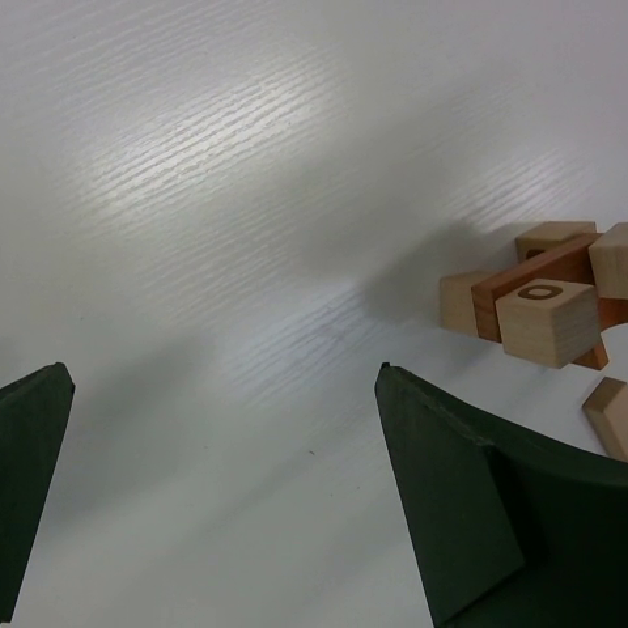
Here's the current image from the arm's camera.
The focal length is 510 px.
Q1. From the camera's view, to sweep the tan block @ x=548, y=319 away from the gripper, do you sweep to the left?
A1. no

Q2. To tow the pale tan cube @ x=624, y=255 toward the nearer side edge of the picture, do you pull it right?
A2. yes

Q3. To separate the tan block @ x=548, y=319 from the gripper, is it good advice to move the tan block @ x=548, y=319 toward the camera image's left?
A3. no

